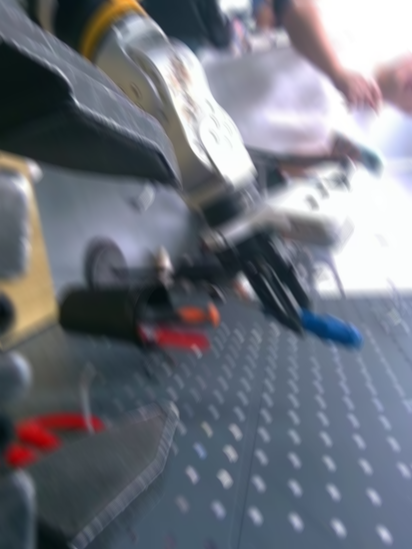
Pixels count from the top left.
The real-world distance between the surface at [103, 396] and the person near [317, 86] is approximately 39 in.
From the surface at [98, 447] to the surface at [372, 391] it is 13 in.
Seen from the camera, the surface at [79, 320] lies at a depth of 16 in.
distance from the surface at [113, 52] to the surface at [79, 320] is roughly 11 in
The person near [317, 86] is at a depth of 38 in.
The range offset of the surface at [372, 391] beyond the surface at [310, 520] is 5 in.
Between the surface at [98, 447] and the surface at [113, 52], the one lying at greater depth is the surface at [113, 52].
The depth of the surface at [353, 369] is 14 in.
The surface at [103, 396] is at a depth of 14 in.
